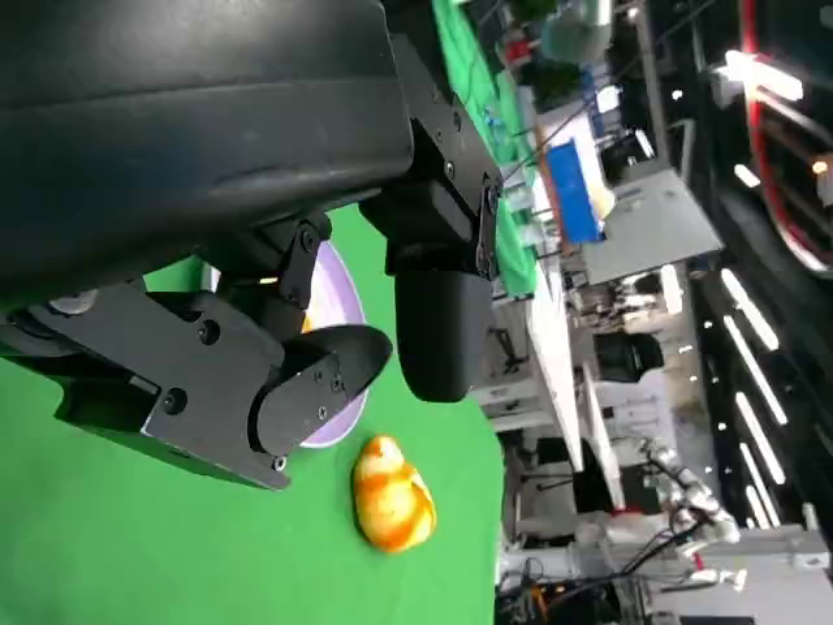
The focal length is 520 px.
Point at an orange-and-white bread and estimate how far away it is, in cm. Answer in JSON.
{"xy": [395, 504], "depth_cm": 43.5}
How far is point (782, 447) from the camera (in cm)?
468.8
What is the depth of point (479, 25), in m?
1.20
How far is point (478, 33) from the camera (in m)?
1.22
